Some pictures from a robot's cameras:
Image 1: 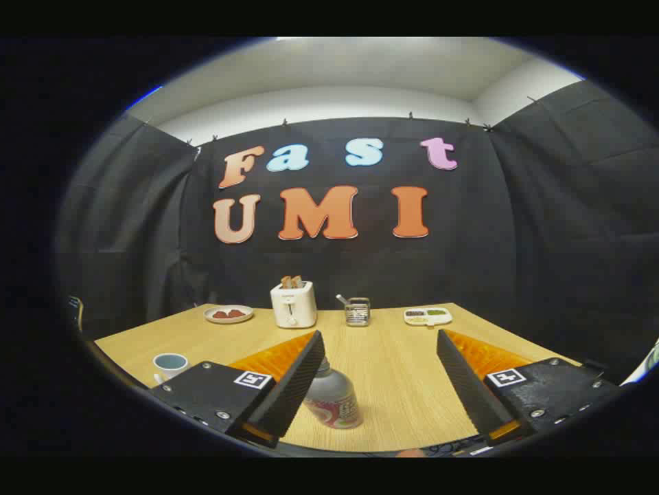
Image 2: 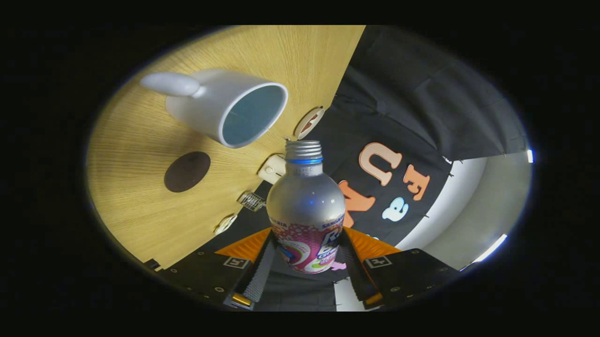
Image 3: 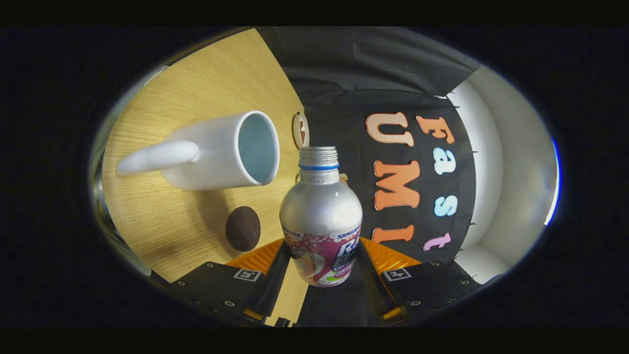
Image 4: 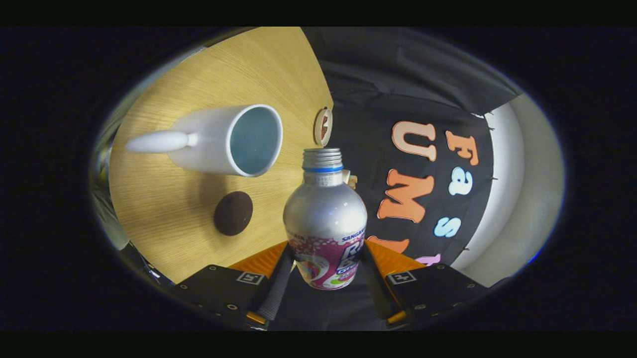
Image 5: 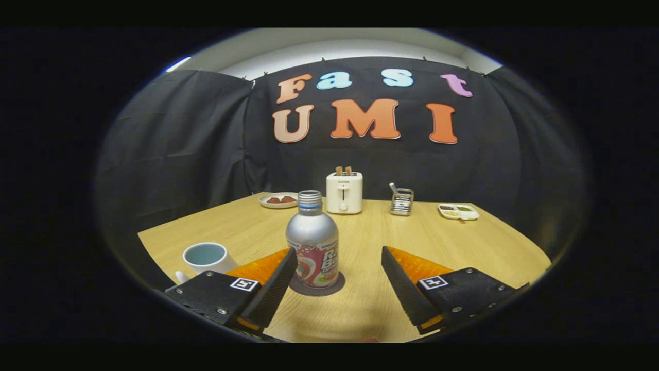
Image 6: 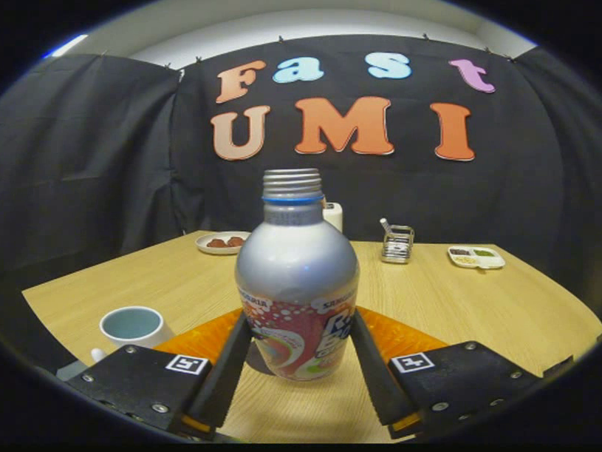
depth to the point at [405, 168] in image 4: 92 cm
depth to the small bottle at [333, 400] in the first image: 21 cm
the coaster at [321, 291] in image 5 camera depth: 22 cm
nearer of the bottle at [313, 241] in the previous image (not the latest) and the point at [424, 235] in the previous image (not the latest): the bottle at [313, 241] in the previous image (not the latest)
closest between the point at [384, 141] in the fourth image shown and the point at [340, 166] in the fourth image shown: the point at [340, 166] in the fourth image shown
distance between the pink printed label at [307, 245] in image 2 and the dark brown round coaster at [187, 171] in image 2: 25 cm
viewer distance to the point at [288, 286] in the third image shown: 40 cm
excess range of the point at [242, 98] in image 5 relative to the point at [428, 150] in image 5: 28 cm
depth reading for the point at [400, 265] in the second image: 6 cm
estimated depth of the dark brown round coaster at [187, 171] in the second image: 21 cm
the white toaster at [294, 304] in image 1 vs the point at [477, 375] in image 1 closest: the point at [477, 375] in image 1
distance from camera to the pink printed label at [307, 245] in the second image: 11 cm
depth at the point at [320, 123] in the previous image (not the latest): 93 cm
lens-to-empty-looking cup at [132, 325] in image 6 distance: 19 cm
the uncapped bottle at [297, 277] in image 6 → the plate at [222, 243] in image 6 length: 73 cm
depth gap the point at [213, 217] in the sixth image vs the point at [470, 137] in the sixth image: 47 cm
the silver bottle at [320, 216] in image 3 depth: 10 cm
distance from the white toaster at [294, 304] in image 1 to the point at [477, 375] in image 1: 69 cm
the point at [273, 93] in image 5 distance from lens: 102 cm
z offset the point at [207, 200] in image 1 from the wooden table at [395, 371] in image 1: 75 cm
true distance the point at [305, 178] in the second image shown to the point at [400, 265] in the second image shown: 10 cm
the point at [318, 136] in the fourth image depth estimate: 66 cm
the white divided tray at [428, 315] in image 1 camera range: 73 cm
